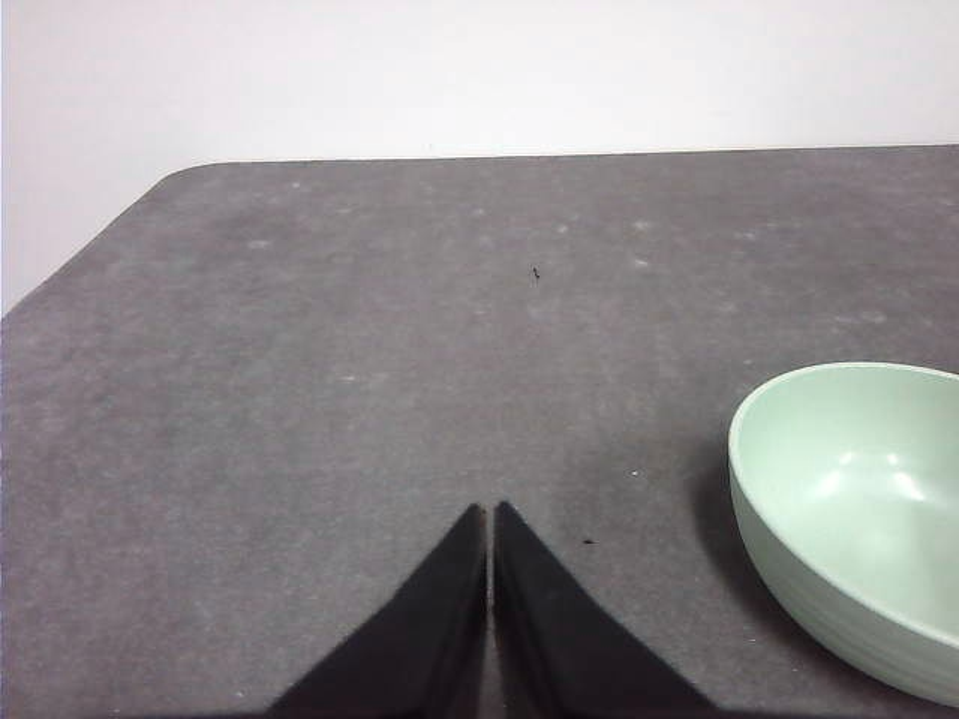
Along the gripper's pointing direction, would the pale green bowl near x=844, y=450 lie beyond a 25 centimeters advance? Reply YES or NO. NO
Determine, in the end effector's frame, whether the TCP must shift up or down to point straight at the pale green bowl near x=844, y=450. down
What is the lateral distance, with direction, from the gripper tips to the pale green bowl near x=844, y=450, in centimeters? right: 14.7
